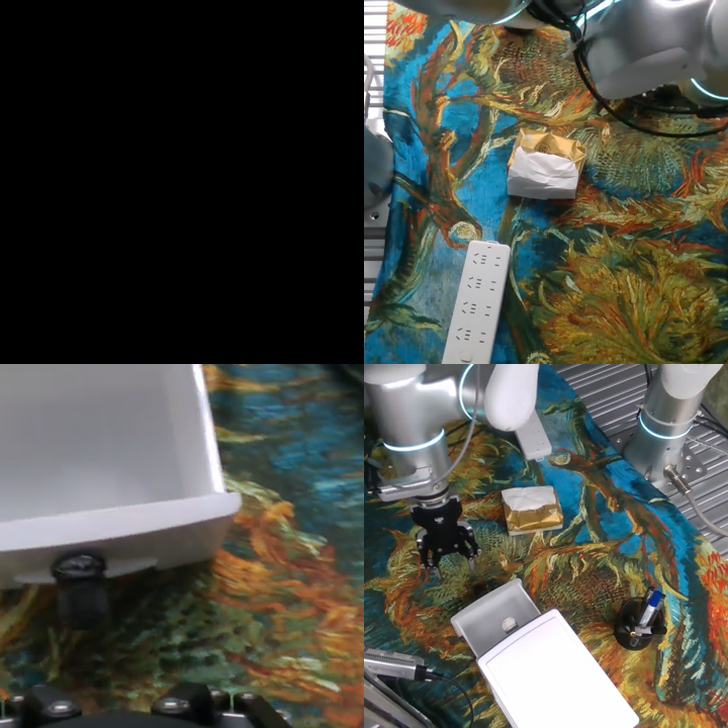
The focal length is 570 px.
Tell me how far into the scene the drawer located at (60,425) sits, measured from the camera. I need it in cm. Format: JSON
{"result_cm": 39.0}
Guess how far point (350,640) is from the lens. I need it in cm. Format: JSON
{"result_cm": 36.2}
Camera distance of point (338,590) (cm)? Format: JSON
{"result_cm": 37.2}
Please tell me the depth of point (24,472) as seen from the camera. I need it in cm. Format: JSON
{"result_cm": 37.7}
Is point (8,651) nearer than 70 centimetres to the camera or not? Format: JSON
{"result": true}
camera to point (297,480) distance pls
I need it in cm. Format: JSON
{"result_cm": 39.5}
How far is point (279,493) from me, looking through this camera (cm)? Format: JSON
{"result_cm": 39.1}
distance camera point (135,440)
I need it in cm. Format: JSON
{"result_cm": 39.0}
